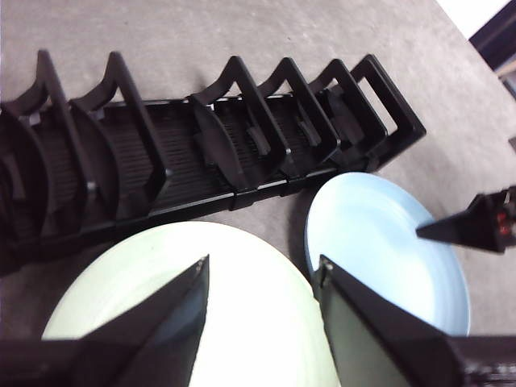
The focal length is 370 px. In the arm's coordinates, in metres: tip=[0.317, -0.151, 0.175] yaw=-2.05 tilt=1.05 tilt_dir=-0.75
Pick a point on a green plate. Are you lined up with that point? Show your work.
Green plate: pixel (242, 322)
Going straight down, the gripper lands at: (161, 372)
Offset right in the picture ~ 0.055 m
Offset up in the picture ~ 0.039 m
Picture right, in the arm's axes = (cos(yaw), sin(yaw)) = (cos(-2.05), sin(-2.05)) = (-0.461, -0.887)
Picture up, in the arm's axes = (-sin(yaw), cos(yaw)) = (0.887, -0.461)
Move = offset right * picture right + offset up * picture up = 0.055 * (-0.461, -0.887) + 0.039 * (0.887, -0.461) = (0.009, -0.067) m
Target = tip + move = (0.317, -0.151) + (0.009, -0.067) = (0.326, -0.218) m
Distance to move = sqrt(0.009**2 + (-0.067)**2) = 0.068 m
Lined up (within 0.02 m)? 0.068 >= 0.02, so no
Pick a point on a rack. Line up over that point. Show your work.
Rack: pixel (210, 154)
Going straight down, the gripper lands at: (161, 372)
Offset right in the picture ~ 0.009 m
Offset up in the picture ~ 0.177 m
Picture right, in the arm's axes = (cos(yaw), sin(yaw)) = (cos(-2.05), sin(-2.05)) = (-0.461, -0.887)
Picture up, in the arm's axes = (-sin(yaw), cos(yaw)) = (0.887, -0.461)
Move = offset right * picture right + offset up * picture up = 0.009 * (-0.461, -0.887) + 0.177 * (0.887, -0.461) = (0.153, -0.090) m
Target = tip + move = (0.317, -0.151) + (0.153, -0.090) = (0.470, -0.241) m
Distance to move = sqrt(0.153**2 + (-0.090)**2) = 0.178 m
Lined up already (within 0.02 m)? 0.178 >= 0.02, so no
